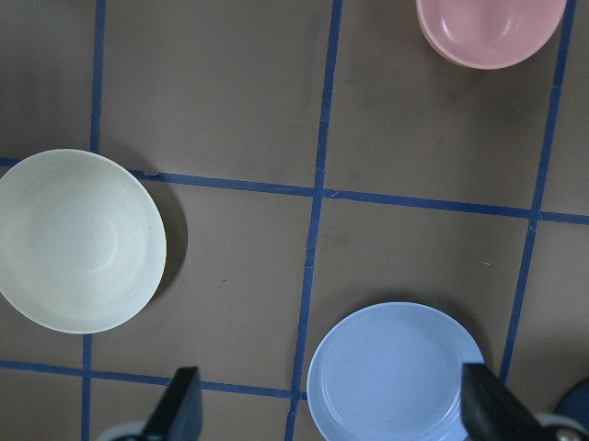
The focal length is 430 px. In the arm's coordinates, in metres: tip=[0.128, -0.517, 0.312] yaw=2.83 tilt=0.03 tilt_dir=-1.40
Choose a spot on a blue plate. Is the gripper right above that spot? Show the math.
Blue plate: pixel (385, 371)
Going straight down, the gripper lands at: (312, 248)
Error right in the picture ≈ 0.081 m
Error up in the picture ≈ -0.147 m
Picture right, in the arm's axes = (cos(yaw), sin(yaw)) = (cos(2.83), sin(2.83)) = (-0.952, 0.307)
Picture up, in the arm's axes = (-sin(yaw), cos(yaw)) = (-0.307, -0.952)
Move = error right · picture right + error up · picture up = 0.081 · (-0.952, 0.307) + (-0.147) · (-0.307, -0.952) = (-0.032, 0.165) m
Target = tip + move = (0.128, -0.517) + (-0.032, 0.165) = (0.096, -0.352) m
Length of the move = √((-0.032)² + 0.165²) = 0.168 m
Lined up (within 0.02 m)? 0.168 ≥ 0.02, so no
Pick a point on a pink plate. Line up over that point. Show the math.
Pink plate: pixel (481, 34)
Going straight down, the gripper lands at: (312, 248)
Error right in the picture ≈ 0.176 m
Error up in the picture ≈ 0.218 m
Picture right, in the arm's axes = (cos(yaw), sin(yaw)) = (cos(2.83), sin(2.83)) = (-0.952, 0.307)
Picture up, in the arm's axes = (-sin(yaw), cos(yaw)) = (-0.307, -0.952)
Move = error right · picture right + error up · picture up = 0.176 · (-0.952, 0.307) + 0.218 · (-0.307, -0.952) = (-0.234, -0.154) m
Target = tip + move = (0.128, -0.517) + (-0.234, -0.154) = (-0.106, -0.671) m
Length of the move = √((-0.234)² + (-0.154)²) = 0.280 m
Lined up before the move (within 0.02 m)? 0.280 ≥ 0.02, so no
